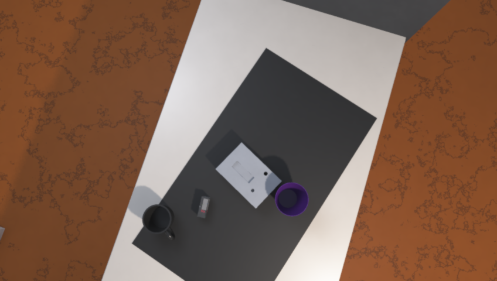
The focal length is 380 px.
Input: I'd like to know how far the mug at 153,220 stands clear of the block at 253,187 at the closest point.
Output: 0.154 m.
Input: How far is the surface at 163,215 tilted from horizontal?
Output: 0°.
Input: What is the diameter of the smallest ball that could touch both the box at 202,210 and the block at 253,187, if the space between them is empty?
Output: 0.065 m.
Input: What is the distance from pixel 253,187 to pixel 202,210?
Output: 0.146 m.
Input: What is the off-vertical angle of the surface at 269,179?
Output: 90°.
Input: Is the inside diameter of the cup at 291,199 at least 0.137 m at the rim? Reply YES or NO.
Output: NO.
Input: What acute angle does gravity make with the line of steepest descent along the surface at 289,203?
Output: 89°.
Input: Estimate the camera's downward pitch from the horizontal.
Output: 82°.
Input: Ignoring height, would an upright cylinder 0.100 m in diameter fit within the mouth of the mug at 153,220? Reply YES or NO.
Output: NO.
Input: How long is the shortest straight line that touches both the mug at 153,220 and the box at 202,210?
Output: 0.060 m.
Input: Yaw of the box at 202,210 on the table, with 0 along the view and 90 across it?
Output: 12°.
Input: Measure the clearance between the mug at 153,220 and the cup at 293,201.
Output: 0.261 m.
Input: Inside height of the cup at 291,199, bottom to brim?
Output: 0.094 m.
